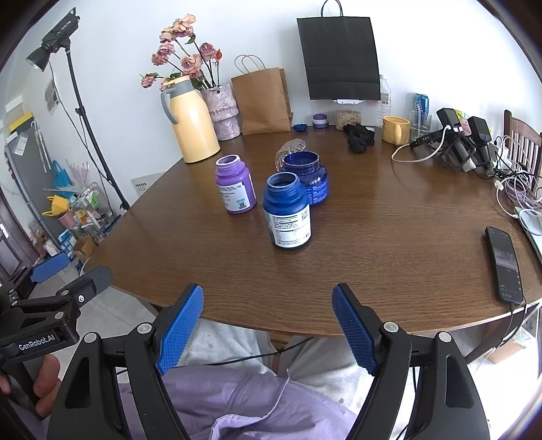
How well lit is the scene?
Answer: It is brightly and fairly evenly lit.
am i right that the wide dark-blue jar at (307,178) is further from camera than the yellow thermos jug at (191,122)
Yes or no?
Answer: no
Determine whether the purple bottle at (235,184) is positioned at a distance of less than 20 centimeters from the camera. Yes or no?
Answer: no
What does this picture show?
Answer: A gripper with two blue-tipped fingers is held in front of a brown wooden table with jars, a jug, a vase of flowers, bags and some electronics on it.
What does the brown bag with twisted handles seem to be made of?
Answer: It seems to be made of paper.
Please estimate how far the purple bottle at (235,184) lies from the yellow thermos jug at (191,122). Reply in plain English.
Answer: I'd say 41.0 centimeters.
